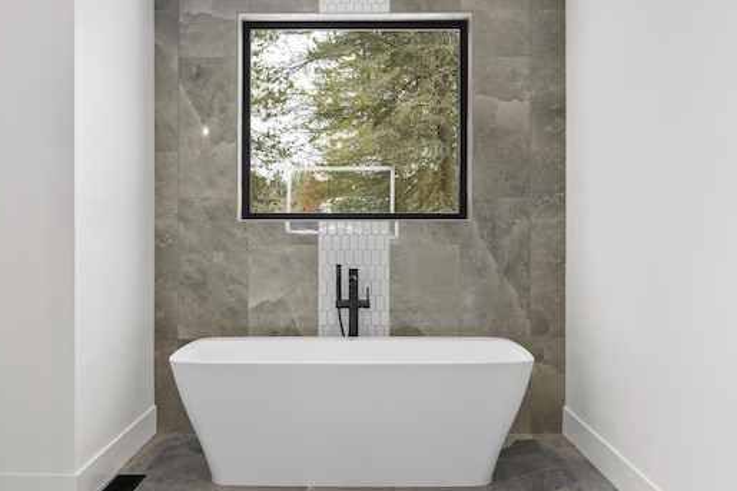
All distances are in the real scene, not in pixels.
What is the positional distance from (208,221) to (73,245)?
3.90 feet

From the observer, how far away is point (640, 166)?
280cm

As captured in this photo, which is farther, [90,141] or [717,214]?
[90,141]

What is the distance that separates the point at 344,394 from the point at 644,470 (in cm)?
128

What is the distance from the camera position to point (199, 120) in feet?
12.5

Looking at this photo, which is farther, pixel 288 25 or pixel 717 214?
pixel 288 25

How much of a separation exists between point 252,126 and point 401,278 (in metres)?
1.28

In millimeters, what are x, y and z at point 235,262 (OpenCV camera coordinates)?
(-777, 100, 3822)

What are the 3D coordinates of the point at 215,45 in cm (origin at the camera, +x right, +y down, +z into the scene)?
(-89, -117, 380)

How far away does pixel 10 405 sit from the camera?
2667 mm

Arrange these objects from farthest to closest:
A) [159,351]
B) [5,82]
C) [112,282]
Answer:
[159,351] → [112,282] → [5,82]

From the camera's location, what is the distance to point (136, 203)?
11.5ft

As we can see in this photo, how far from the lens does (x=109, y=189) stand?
308 cm

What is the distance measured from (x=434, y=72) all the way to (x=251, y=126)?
115 cm

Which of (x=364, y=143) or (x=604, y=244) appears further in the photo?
(x=364, y=143)

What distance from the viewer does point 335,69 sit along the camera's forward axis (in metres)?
3.98

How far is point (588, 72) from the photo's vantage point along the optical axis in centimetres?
345

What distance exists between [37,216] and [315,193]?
1.68m

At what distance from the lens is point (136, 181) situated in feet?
11.5

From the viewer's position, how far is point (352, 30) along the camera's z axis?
396 cm

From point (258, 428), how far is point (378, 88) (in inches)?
84.1

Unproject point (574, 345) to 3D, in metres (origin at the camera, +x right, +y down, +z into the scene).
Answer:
(1.14, 0.55, 3.69)

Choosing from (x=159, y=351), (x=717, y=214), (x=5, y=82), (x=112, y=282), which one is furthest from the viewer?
(x=159, y=351)
